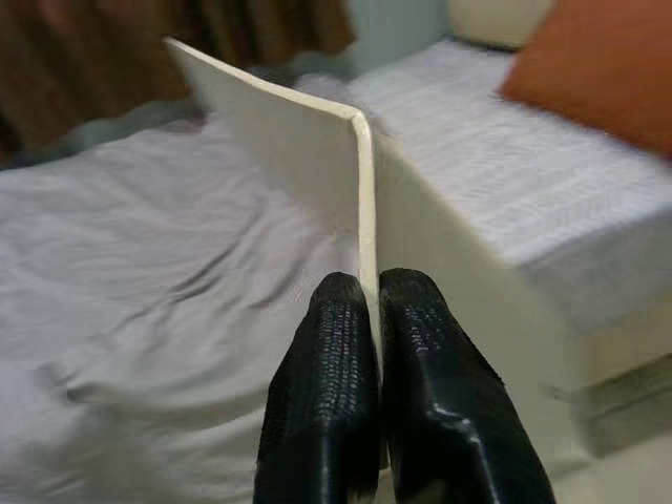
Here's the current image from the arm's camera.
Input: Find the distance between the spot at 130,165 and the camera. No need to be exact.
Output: 103 centimetres.
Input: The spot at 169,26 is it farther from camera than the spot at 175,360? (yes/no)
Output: Yes.
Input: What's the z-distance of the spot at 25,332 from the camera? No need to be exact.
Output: 60 centimetres.
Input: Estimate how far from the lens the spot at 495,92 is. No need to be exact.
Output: 92 centimetres.
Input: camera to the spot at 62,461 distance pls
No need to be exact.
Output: 48 centimetres.
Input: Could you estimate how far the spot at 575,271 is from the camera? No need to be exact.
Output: 57 centimetres.
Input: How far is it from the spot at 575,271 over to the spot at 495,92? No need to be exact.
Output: 51 centimetres.
